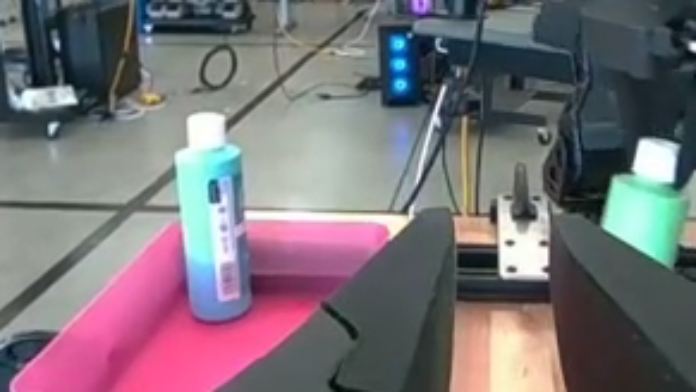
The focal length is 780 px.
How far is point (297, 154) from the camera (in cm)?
355.2
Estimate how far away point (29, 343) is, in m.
0.526
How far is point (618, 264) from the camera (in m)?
0.087
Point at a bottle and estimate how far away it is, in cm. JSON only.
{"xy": [211, 180], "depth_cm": 58.3}
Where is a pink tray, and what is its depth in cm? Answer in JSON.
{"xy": [135, 352], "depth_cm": 56.2}
